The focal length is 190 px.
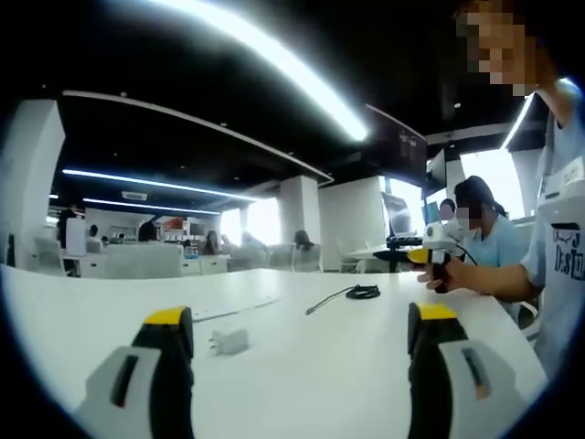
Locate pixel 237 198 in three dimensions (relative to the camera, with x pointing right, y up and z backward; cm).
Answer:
(-188.7, 61.4, -583.0)

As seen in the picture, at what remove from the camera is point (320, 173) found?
4.82 metres

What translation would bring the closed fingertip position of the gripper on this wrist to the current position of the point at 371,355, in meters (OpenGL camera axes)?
(0.104, -0.137, -0.076)

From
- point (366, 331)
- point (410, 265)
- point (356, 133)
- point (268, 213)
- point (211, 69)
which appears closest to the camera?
point (366, 331)

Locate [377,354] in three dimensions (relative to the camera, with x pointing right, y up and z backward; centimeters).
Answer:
(10.9, -18.6, -19.9)

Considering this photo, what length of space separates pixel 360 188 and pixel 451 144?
2620 mm

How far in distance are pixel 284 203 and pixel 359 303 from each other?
4.57 metres

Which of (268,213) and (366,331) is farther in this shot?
(268,213)

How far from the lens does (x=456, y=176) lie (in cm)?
324.4

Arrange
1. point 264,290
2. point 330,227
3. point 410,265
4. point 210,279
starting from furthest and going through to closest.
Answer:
point 330,227 > point 210,279 > point 264,290 > point 410,265

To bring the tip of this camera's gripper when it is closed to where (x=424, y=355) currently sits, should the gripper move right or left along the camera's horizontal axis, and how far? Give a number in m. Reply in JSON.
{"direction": "right", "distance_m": 0.052}

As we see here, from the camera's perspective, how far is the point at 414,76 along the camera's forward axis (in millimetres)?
1724

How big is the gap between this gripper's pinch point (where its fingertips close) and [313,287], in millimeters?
579

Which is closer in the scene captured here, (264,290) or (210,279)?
(264,290)

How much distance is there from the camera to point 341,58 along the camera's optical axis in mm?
1656

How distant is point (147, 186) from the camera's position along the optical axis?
435.4cm

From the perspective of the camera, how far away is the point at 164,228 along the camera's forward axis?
16.442 ft

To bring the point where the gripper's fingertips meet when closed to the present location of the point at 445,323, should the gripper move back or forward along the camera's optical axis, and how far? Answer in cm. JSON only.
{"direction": "back", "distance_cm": 6.5}

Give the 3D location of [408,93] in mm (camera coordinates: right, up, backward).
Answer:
(1658, 1866, -2076)

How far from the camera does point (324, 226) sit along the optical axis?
5.25 metres

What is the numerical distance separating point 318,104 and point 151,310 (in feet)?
10.02

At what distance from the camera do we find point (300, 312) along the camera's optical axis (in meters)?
0.42

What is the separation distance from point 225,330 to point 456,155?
16.792ft

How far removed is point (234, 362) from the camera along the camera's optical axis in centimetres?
19.8

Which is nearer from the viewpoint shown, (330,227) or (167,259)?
(167,259)

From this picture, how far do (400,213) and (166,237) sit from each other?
6.15 metres

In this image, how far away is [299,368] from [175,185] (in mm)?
5648
